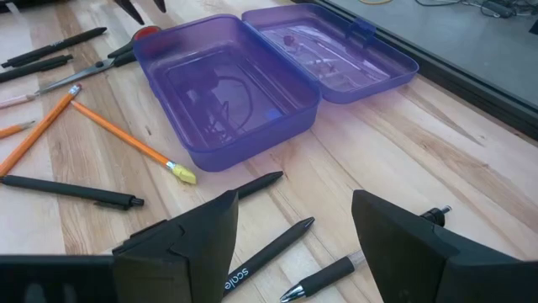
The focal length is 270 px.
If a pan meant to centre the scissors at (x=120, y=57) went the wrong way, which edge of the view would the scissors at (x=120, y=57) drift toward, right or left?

Left

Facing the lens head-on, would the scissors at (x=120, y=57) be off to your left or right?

Right

